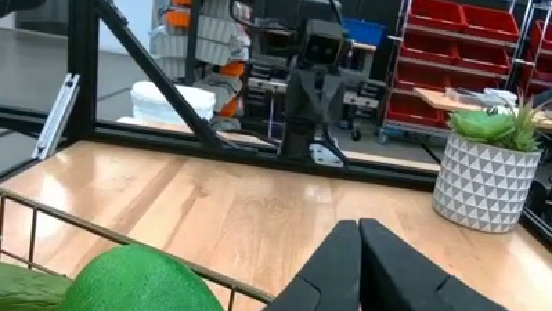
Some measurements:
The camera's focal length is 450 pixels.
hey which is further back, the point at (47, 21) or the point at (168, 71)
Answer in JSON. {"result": "point at (47, 21)"}
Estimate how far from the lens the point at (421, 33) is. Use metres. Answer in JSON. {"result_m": 4.15}
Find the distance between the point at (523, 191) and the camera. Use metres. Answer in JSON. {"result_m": 0.61}
